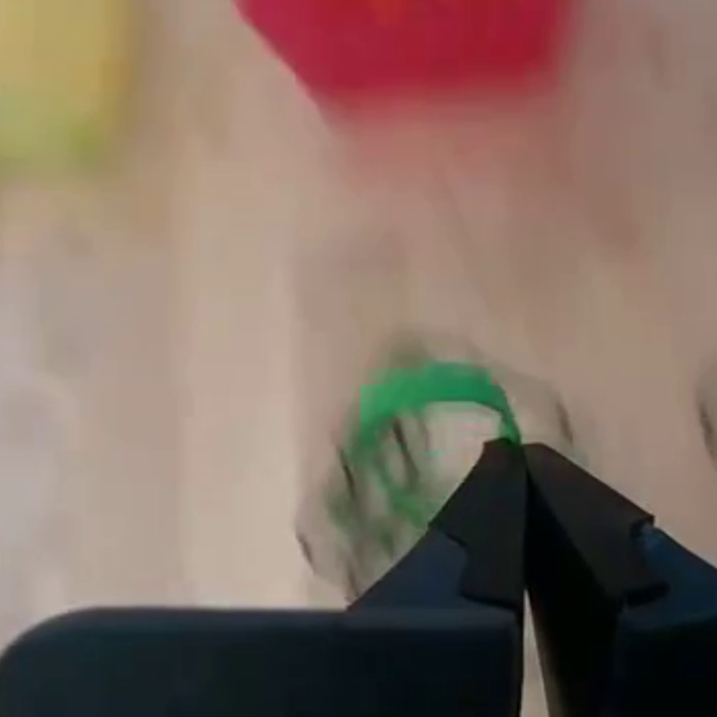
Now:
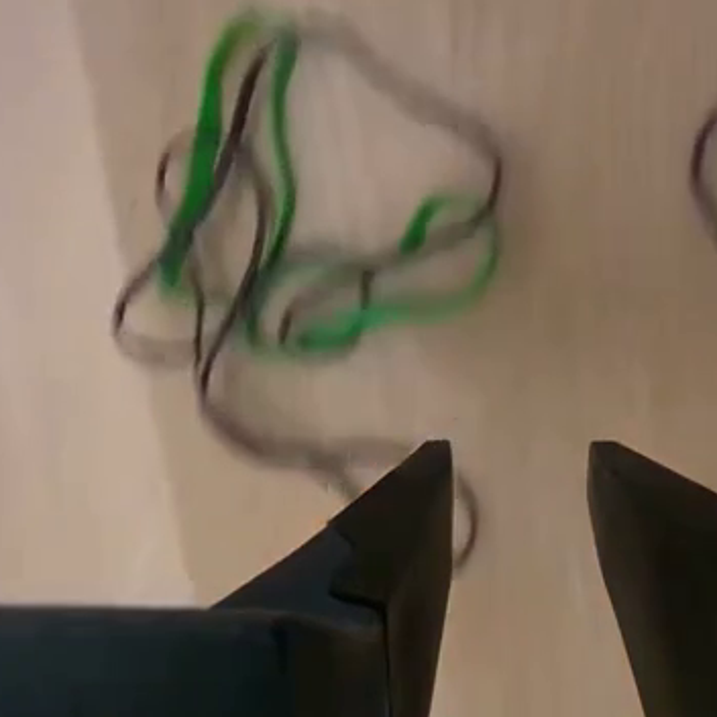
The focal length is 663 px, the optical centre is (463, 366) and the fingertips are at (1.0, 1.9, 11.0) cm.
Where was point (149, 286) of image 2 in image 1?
[317, 509]
